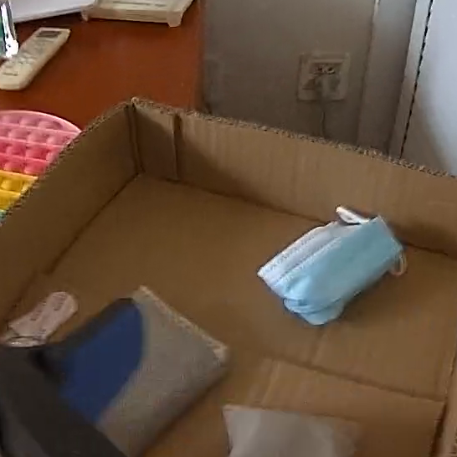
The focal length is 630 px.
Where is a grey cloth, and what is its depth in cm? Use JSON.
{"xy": [161, 386], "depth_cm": 28.4}
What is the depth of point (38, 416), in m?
0.067
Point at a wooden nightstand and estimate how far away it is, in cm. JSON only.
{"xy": [127, 47], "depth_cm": 72.5}
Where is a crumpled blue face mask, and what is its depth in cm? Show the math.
Position in the image: (332, 269)
Endpoints: (308, 231), (358, 295)
Apparent size = √((358 − 308)² + (295 − 231)²) = 81 px
Actual size ≈ 4.5 cm
Distance = focal length × actual size ÷ apparent size = 630 × 4.5 ÷ 81 = 35.0 cm
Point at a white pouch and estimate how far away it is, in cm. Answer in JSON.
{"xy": [290, 440], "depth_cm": 27.4}
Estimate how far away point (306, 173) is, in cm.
39.2
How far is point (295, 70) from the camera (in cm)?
103.3
